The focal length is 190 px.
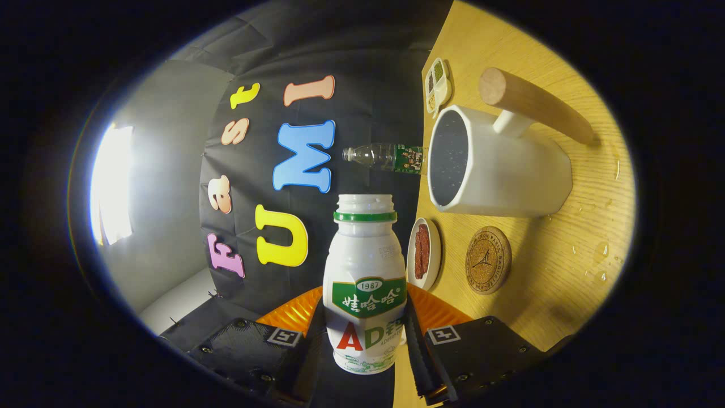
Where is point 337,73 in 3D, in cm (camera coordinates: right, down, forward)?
(-14.8, -76.3, 64.7)

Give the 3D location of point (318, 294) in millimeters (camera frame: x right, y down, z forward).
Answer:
(-36, 69, 118)

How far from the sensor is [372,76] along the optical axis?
64.1 centimetres

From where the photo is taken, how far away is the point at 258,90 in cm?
68.6

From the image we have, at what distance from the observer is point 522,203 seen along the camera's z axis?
0.092m

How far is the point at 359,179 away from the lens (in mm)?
720

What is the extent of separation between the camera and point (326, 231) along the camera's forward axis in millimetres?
757

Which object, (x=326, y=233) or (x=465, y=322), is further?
(x=326, y=233)

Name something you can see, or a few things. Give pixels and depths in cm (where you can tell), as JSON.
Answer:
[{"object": "cup", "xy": [498, 164], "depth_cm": 8.1}, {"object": "table", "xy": [566, 272]}, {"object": "round cork coaster", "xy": [488, 259], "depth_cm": 18.8}, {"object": "divided tray", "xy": [437, 85], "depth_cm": 34.8}, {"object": "clear plastic water bottle", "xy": [385, 157]}]

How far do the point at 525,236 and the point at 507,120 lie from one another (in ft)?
0.438

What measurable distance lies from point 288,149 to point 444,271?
0.778 m

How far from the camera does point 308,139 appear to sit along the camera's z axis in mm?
712

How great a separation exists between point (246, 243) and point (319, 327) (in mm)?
939

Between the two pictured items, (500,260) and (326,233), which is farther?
(326,233)

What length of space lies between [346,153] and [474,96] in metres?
0.271

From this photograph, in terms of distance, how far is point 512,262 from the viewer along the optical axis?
0.144 metres

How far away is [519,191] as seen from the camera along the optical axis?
87 mm
